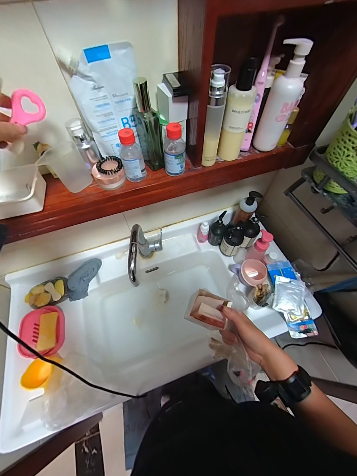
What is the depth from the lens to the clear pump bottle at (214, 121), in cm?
36.8
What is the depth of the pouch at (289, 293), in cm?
63.2
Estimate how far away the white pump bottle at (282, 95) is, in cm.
38.9
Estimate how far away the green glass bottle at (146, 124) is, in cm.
37.5
